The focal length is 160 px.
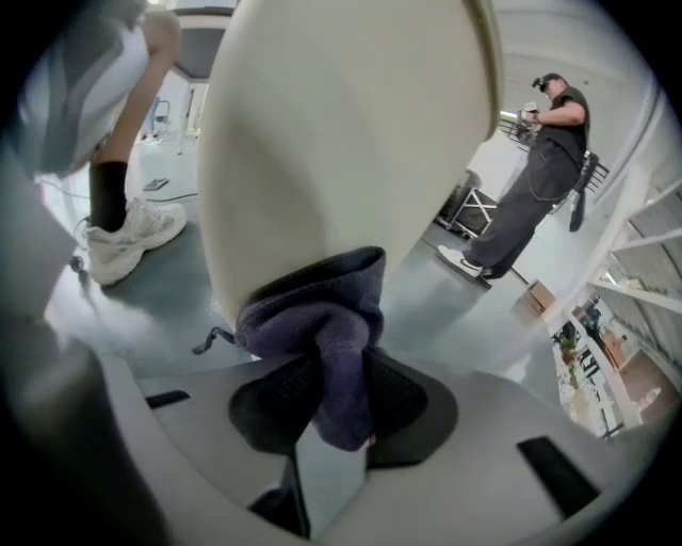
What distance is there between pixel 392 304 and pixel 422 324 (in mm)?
97

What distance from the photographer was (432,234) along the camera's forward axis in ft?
4.700

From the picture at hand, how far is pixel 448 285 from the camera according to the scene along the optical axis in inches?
25.53

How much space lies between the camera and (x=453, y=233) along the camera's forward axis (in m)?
2.343

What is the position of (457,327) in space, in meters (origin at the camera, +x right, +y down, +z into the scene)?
(0.363, 0.189, 0.425)

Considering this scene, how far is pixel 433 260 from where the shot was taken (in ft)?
2.713

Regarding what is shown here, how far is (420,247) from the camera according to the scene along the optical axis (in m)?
0.917

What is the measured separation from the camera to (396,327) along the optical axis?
35.6cm

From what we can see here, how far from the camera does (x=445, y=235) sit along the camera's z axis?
1.795m

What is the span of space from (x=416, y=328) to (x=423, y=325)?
3.4 cm

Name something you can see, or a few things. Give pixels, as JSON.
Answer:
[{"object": "bunched dark cloth", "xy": [319, 319]}]

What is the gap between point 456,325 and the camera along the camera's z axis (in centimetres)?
43.1

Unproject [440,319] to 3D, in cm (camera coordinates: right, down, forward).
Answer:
(29.8, 15.6, 43.1)
